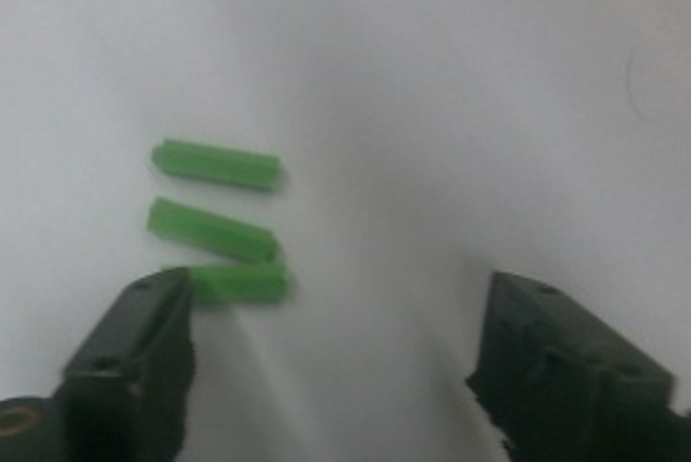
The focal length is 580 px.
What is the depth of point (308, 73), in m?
0.127
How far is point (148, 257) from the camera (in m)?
0.112
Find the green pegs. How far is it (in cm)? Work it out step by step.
Pixel: (217, 225)
Edge pixels: (151, 214), (279, 253)
Apparent size = sqrt((279 - 151)^2 + (253 - 214)^2) = 134 px
Physical size: about 2.6 cm
Depth = focal length * physical size / apparent size = 580 * 2.6 / 134 = 11.3 cm
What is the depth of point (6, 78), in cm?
11.8
